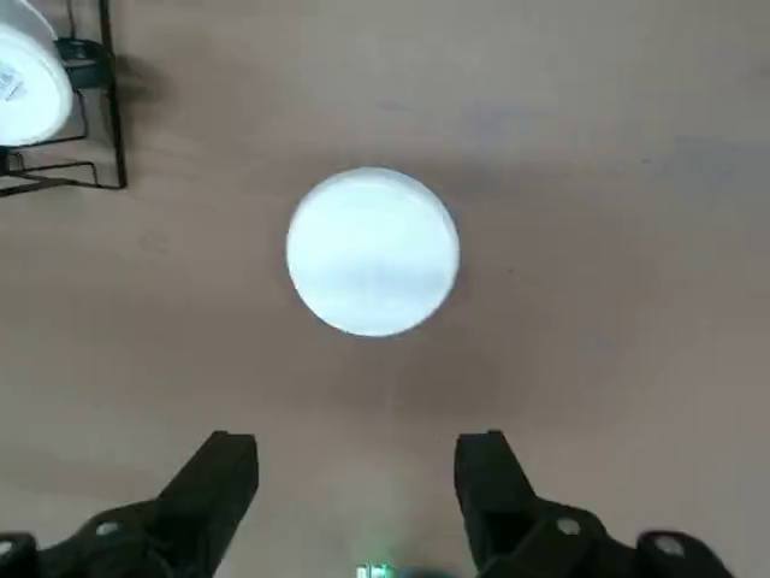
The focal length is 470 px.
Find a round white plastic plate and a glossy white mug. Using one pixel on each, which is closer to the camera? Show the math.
Round white plastic plate: at (372, 252), depth: about 46.8 cm
Glossy white mug: at (30, 89), depth: about 33.2 cm
Comparison: 33.2 < 46.8
Answer: glossy white mug
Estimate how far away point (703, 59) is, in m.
0.408
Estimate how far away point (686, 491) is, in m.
0.590
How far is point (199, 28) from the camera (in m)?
0.428
